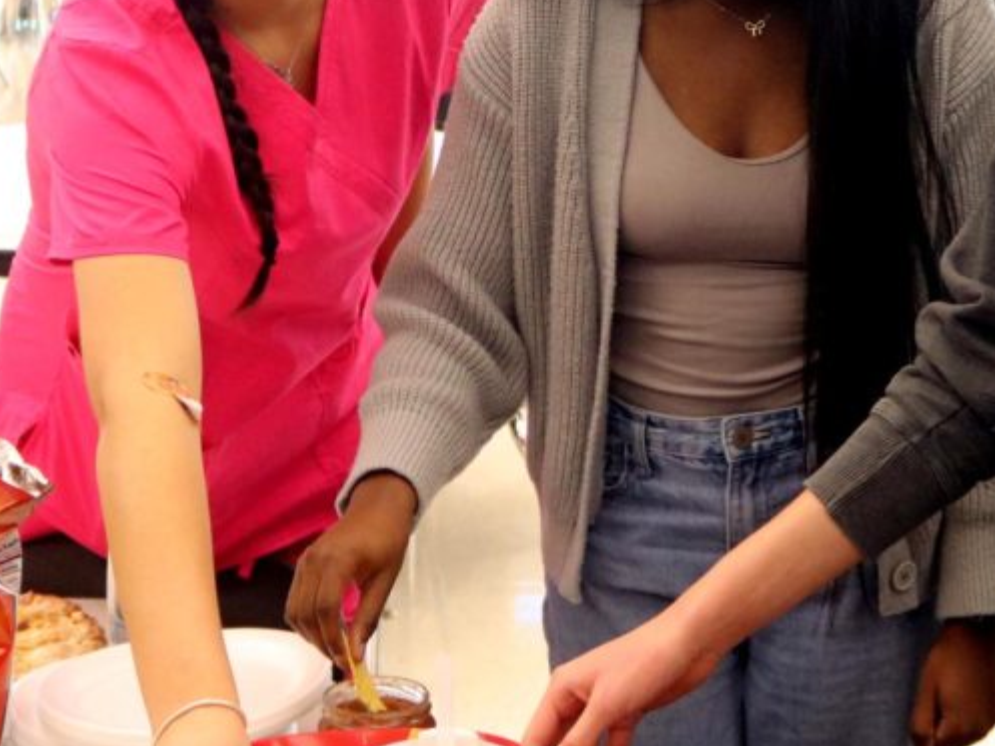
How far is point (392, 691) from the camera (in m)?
1.50
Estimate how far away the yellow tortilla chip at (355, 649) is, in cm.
153.8
